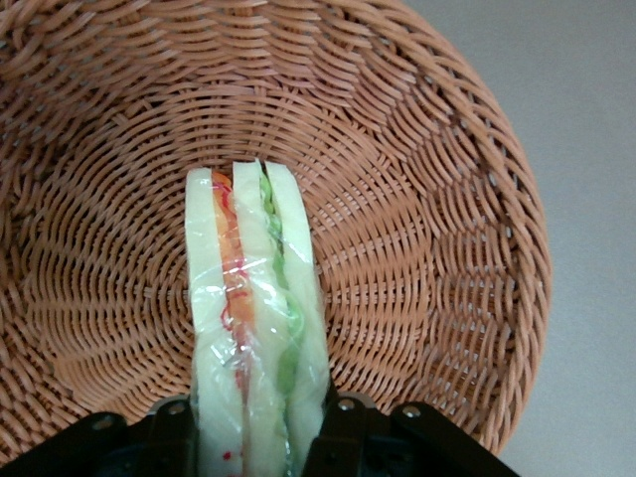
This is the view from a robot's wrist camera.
How far is the spot at pixel x=579, y=158 from where the picture was taken?
=> 207mm.
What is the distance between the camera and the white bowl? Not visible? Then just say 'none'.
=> none
Point to the sandwich. Not visible? Then just say 'none'.
=> x=256, y=329
Locate the reddish-brown wicker basket with one point. Not visible? Then just say 'none'.
=> x=427, y=249
